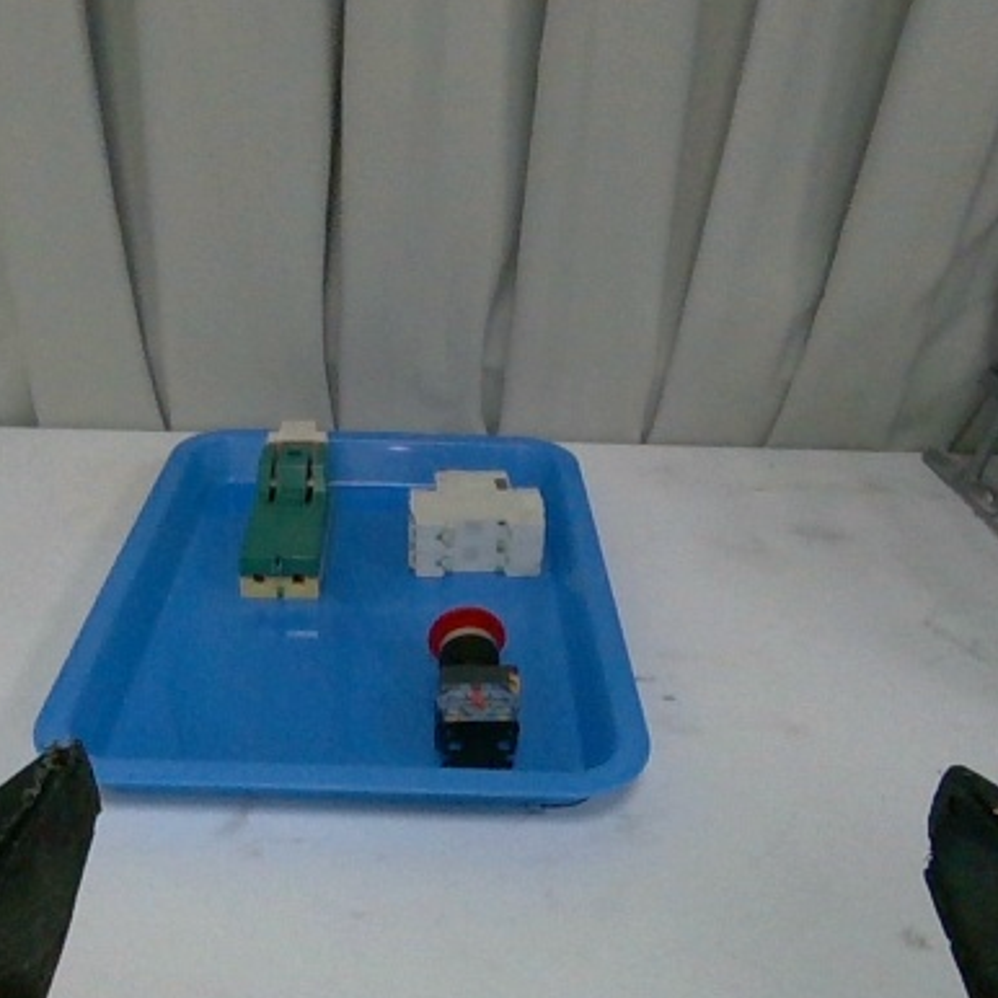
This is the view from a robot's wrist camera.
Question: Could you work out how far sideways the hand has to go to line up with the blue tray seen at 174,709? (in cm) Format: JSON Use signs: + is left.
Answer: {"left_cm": 11.9}

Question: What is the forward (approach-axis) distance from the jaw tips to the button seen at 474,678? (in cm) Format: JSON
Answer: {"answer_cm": 29.4}

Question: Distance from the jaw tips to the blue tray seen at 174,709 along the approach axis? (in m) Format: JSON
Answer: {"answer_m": 0.314}

